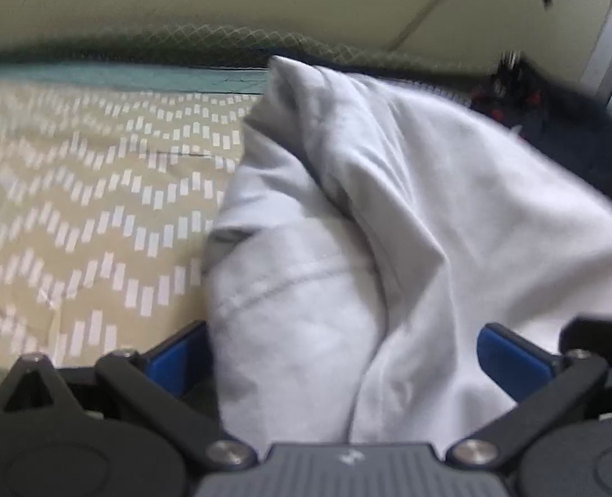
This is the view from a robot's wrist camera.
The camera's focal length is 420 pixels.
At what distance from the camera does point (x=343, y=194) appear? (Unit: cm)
13.5 centimeters
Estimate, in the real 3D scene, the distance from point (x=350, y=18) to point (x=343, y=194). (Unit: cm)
39.7 centimeters
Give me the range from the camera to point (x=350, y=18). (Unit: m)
0.439 meters
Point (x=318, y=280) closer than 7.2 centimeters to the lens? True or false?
False
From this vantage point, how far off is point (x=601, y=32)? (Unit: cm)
50.9 centimeters
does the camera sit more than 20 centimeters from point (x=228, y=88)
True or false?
True
